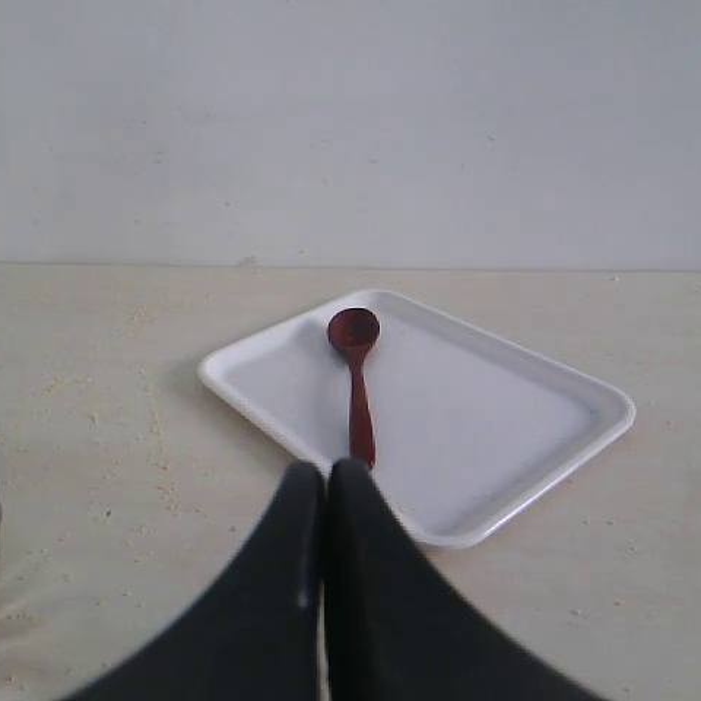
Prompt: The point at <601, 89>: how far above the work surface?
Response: About 0.16 m

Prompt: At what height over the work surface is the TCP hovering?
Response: About 0.20 m

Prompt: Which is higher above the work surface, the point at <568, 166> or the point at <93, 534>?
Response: The point at <568, 166>

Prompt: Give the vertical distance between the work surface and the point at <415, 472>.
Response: About 0.00 m

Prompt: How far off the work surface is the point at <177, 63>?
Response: About 0.19 m

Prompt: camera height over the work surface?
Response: About 0.29 m

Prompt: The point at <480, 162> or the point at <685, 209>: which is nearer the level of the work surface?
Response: The point at <685, 209>

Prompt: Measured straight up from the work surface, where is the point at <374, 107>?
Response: About 0.15 m

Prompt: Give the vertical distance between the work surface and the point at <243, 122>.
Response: About 0.14 m

